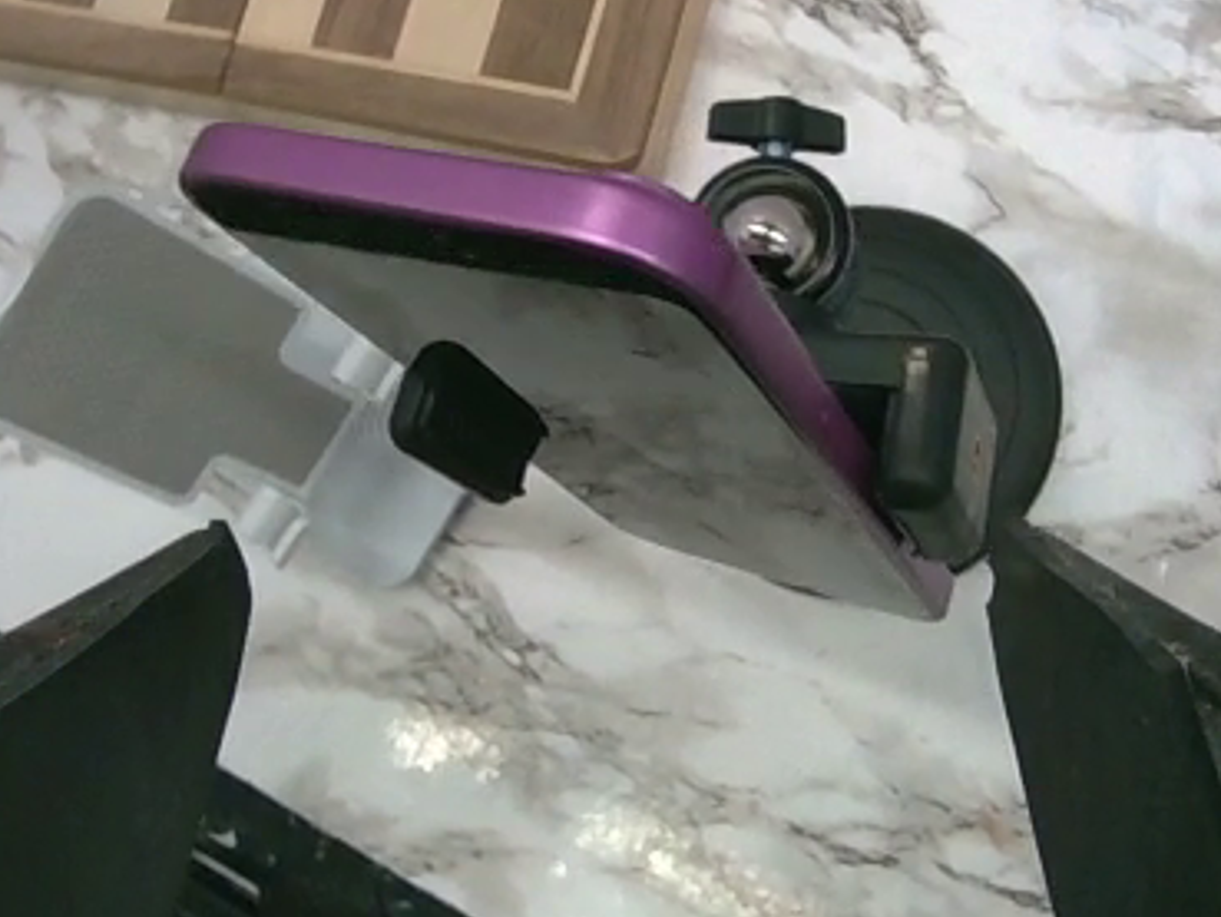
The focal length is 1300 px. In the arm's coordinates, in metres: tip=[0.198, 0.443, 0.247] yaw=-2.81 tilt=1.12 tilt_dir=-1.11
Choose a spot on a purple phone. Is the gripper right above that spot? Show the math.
Purple phone: at (597, 372)
Spot straight below the gripper: (858, 648)
Offset right in the image: about -0.006 m
Offset up in the image: about 0.026 m
Image right, in the arm's axes = (cos(yaw), sin(yaw)) = (cos(-2.81), sin(-2.81)) = (-0.946, -0.326)
Image up, in the arm's axes = (-sin(yaw), cos(yaw)) = (0.326, -0.946)
Move = offset right * image right + offset up * image up = -0.006 * (-0.946, -0.326) + 0.026 * (0.326, -0.946) = (0.014, -0.023) m
Goal = tip + move = (0.198, 0.443) + (0.014, -0.023) = (0.212, 0.420) m
Length of the move = sqrt(0.014^2 + (-0.023)^2) = 0.027 m
Lined up (within 0.02 m)? 0.027 >= 0.02, so no
